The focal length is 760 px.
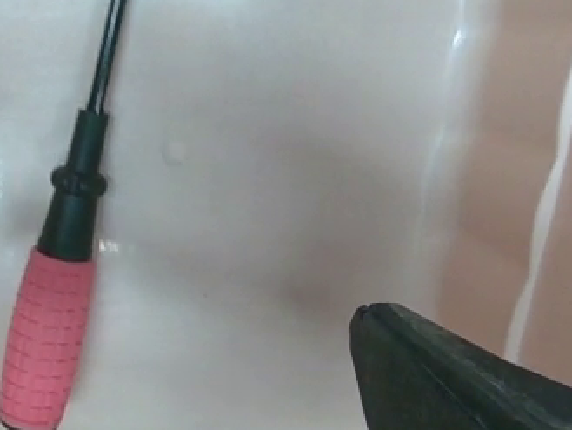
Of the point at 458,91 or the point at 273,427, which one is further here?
the point at 273,427

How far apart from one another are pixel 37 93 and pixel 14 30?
1.8 cm

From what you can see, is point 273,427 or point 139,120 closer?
point 139,120

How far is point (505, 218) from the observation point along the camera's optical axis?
223mm

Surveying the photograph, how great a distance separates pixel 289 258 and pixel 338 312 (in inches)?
0.93

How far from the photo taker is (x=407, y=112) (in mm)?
225

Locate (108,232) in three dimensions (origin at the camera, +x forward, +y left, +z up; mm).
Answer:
(219, 53, -5)

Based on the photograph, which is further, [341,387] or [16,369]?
[341,387]

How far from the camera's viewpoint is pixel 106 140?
0.211 meters

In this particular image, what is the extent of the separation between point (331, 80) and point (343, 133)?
0.051 feet

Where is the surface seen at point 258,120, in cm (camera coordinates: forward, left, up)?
(21.8, 0.9, 2.7)

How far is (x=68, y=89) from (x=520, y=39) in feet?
0.403

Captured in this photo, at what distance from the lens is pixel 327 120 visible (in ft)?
0.726

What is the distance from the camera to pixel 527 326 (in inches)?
8.47

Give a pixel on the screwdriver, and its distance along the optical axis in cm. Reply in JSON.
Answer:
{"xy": [51, 331], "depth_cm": 20.8}

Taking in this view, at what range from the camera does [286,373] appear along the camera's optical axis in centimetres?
24.1

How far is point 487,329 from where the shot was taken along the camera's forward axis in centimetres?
22.8

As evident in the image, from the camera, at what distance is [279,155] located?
0.222 meters
